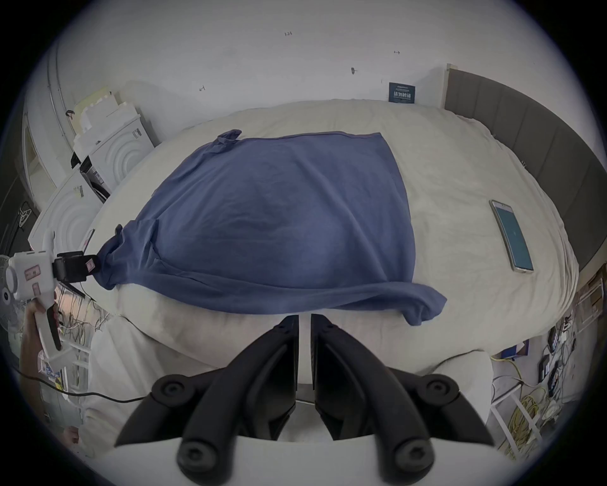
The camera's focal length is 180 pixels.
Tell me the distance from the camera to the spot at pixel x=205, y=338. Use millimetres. Around 183 mm.
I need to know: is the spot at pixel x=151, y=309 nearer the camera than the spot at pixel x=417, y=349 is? Nope.
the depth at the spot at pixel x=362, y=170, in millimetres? Around 316 mm.
